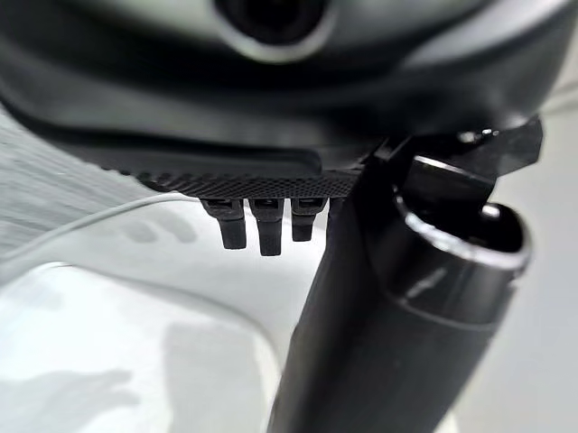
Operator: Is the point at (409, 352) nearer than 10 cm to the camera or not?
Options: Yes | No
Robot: Yes
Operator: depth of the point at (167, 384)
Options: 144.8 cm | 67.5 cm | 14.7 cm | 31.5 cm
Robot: 31.5 cm
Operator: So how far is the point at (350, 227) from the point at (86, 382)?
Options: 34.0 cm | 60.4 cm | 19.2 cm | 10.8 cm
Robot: 34.0 cm
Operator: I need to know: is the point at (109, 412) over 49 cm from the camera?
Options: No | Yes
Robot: No
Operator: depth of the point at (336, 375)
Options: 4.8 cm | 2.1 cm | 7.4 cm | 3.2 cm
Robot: 7.4 cm
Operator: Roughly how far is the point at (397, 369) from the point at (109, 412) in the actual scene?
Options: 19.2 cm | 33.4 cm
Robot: 33.4 cm
